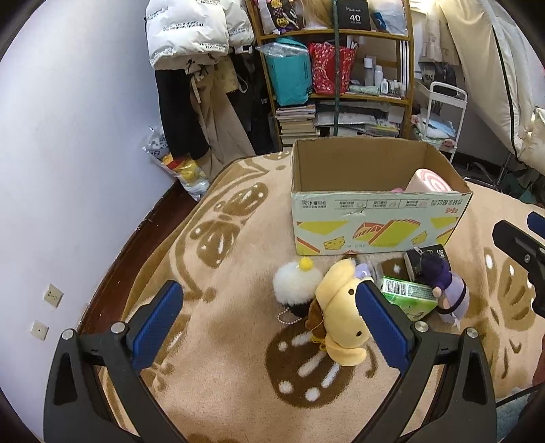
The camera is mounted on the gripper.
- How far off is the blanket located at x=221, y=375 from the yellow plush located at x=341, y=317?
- The distance is about 15.9 cm.
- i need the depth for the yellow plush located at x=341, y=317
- Looks like 18.8 cm.
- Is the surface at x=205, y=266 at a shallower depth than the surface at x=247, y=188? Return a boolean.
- true
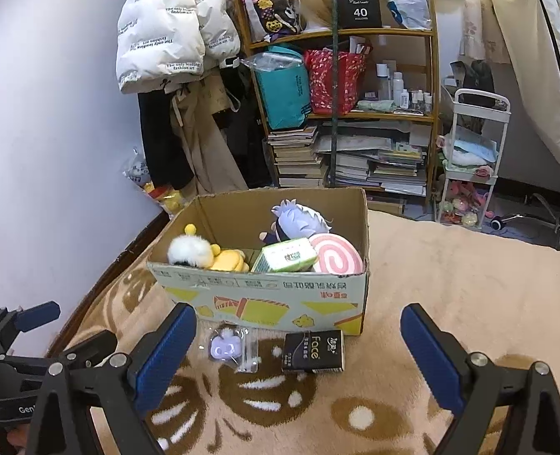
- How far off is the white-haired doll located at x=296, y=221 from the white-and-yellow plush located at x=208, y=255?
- The distance is about 11.8 cm.
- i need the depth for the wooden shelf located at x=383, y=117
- Looks like 81.9 cm.
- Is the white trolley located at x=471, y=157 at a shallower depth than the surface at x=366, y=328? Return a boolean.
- false
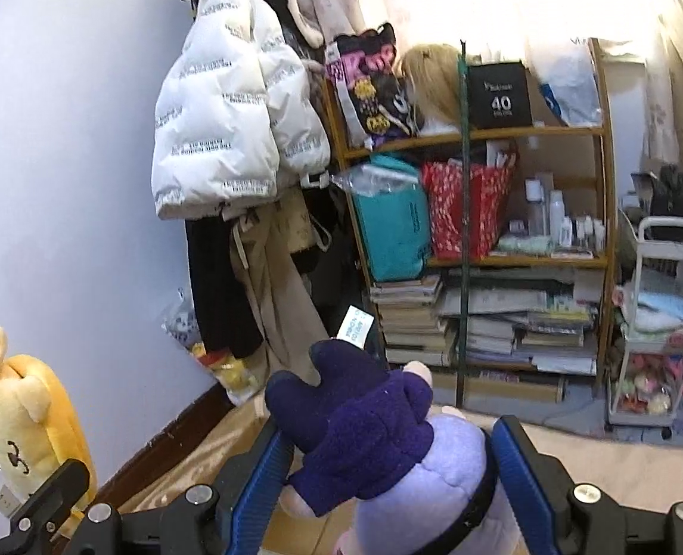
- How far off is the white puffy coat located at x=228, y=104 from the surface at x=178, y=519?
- The distance is about 82.7 cm.
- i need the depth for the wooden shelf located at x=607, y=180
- Looks like 65.0 cm.
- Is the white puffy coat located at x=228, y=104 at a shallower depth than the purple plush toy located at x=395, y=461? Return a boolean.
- false
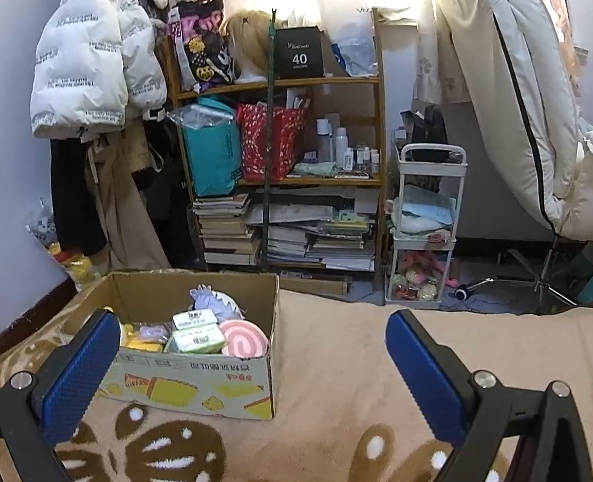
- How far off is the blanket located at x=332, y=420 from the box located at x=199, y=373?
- The distance is about 16.3 cm.
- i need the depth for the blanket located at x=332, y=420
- Looks like 32.2 cm.
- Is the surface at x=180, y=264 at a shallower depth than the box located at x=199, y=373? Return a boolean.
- false
